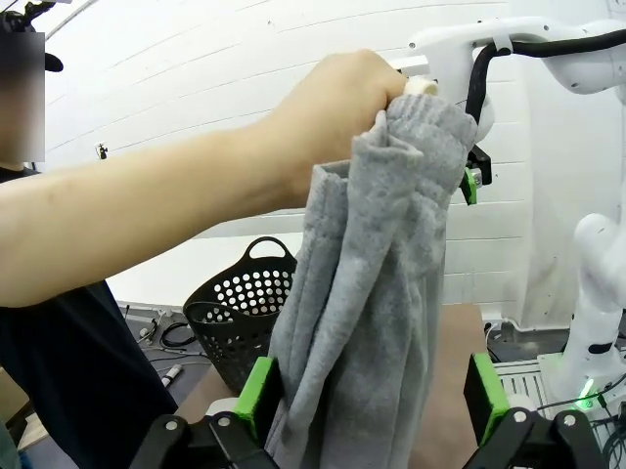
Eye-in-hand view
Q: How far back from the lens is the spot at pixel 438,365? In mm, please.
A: 629 mm
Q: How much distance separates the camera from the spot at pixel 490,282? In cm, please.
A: 171.8 cm
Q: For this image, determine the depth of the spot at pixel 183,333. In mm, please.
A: 2373 mm
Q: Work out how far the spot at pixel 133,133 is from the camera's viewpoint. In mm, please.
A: 1988 mm
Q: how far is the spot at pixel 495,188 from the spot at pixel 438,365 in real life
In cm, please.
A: 121.9 cm
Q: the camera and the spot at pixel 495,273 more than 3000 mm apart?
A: No
